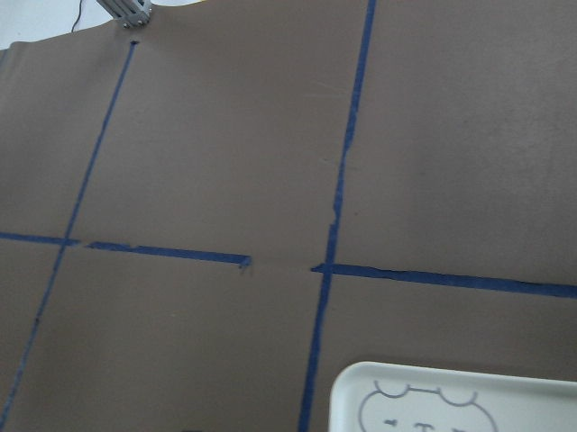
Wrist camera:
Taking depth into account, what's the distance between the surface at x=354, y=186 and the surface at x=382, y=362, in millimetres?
171 millimetres.
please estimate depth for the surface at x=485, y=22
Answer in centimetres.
43 centimetres.
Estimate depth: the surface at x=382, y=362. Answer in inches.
14 inches.
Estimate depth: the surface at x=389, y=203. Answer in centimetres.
40 centimetres.
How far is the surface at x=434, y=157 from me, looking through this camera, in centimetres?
40 centimetres.
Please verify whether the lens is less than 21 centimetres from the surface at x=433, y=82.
Nope.
